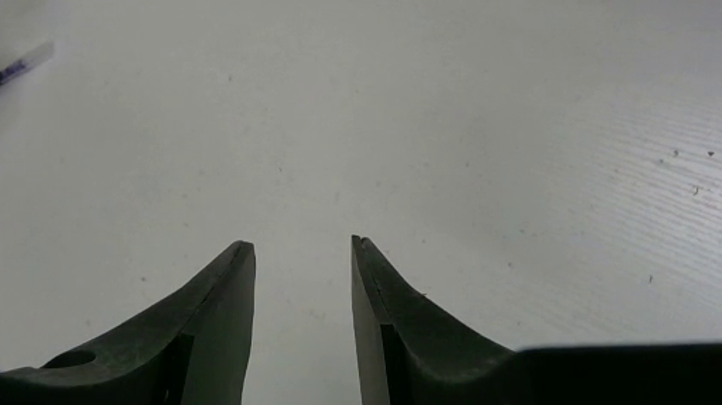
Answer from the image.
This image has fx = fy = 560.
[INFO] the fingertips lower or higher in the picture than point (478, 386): higher
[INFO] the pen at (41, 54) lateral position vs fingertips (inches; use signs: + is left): 9.3
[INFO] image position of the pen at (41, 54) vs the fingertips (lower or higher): higher
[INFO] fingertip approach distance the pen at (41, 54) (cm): 31.3
